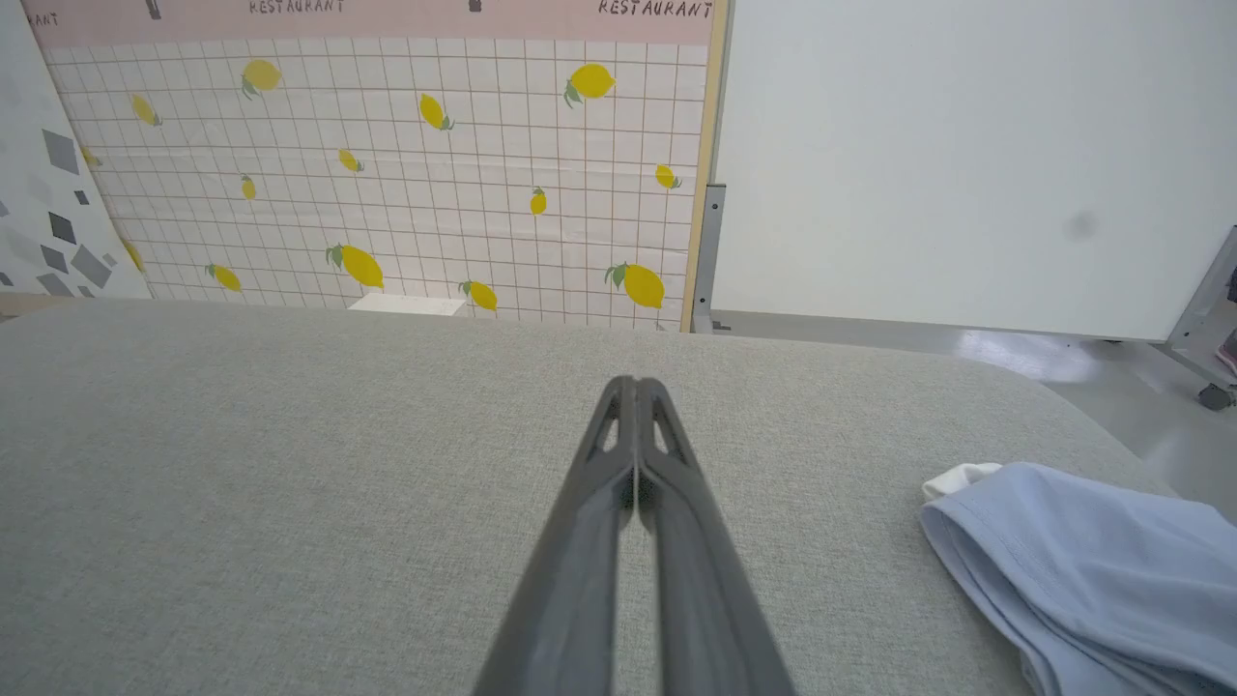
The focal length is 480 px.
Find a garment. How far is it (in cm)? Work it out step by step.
Pixel: (963, 475)
Endpoints: (923, 493), (989, 463)
Size in pixels = √((989 − 923)² + (493 − 463)²) = 72 px
Actual size ≈ 4.0 cm
Distance from the camera = focal length × actual size ÷ size in pixels = 480 × 4.0 ÷ 72 = 26.7 cm
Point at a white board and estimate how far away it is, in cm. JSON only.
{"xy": [977, 151], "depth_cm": 92.2}
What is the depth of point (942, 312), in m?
1.099
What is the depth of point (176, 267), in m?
1.063
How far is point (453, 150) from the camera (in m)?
0.866
